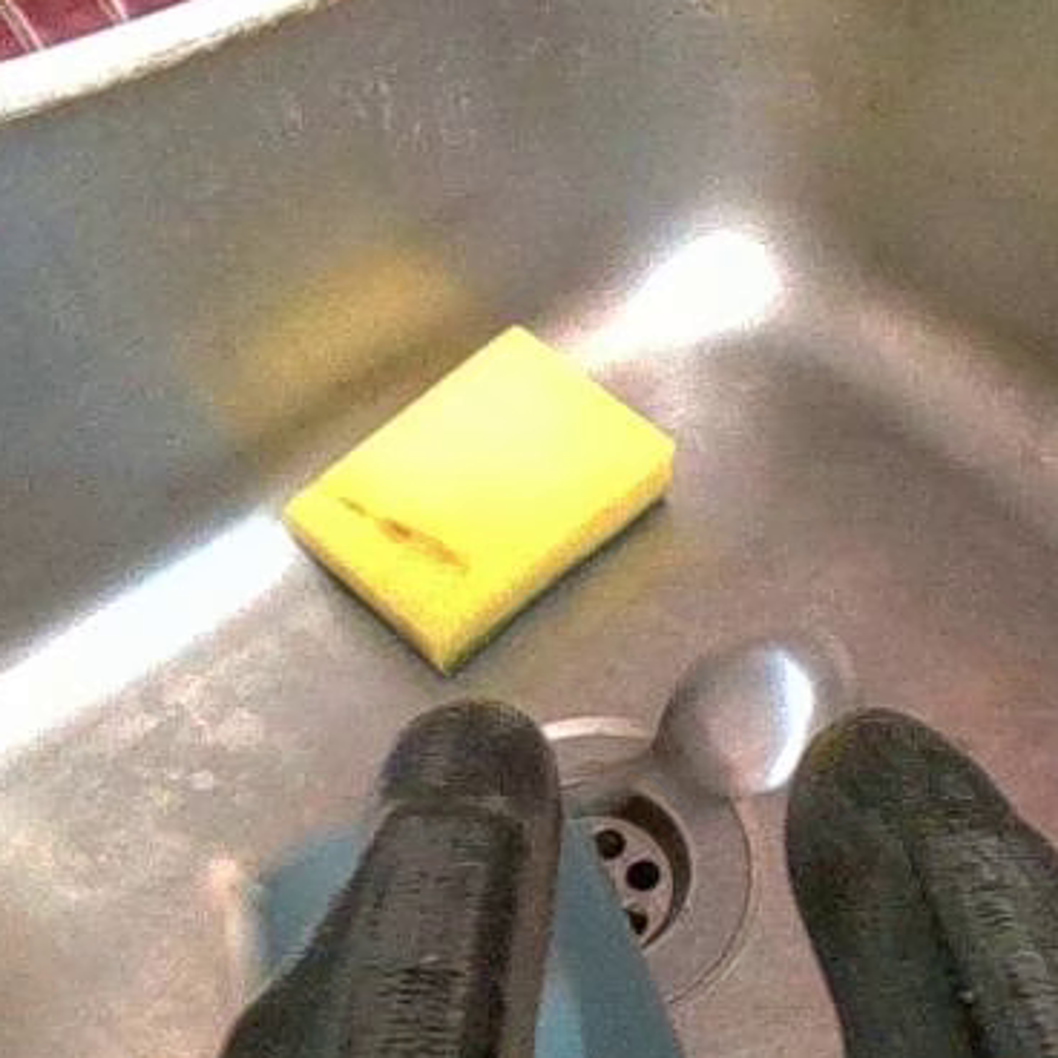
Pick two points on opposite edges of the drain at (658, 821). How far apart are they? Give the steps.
Actual span ~ 7.2 cm
Opposite edges: (605, 720), (729, 956)
Span in pixels = sqrt((729 - 605)**2 + (956 - 720)**2) = 267 px
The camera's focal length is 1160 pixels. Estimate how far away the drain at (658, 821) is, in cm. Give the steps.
Depth = focal length * actual span / span in pixels = 1160 * 7.2 / 267 = 31.3 cm
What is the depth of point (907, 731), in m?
0.09
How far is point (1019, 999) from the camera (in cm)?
6.4
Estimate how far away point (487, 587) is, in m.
0.32
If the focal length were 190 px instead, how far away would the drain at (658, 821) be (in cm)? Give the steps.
Depth = focal length * actual span / span in pixels = 190 * 7.2 / 267 = 5.1 cm
